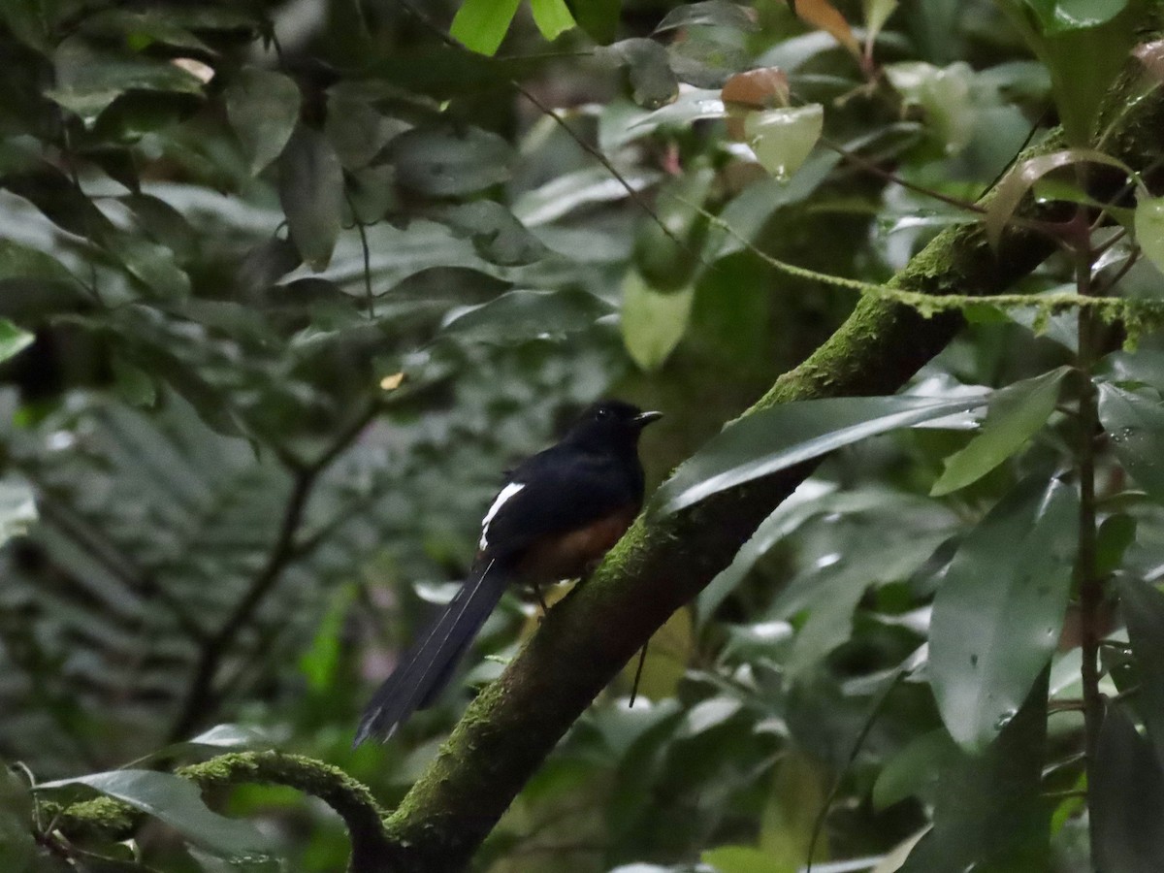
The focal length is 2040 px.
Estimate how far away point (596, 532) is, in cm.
111.3
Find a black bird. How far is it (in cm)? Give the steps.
Position in the image: (528, 547)
Edge pixels: (357, 743), (644, 412)
Size in the image = √((644 − 357)² + (743 − 412)²) = 438 px
Actual size ≈ 23.7 cm
Depth = focal length × actual size / size in the image = 2040 × 23.7 / 438 = 110.4 cm
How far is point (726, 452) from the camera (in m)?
0.793
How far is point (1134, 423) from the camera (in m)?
0.811
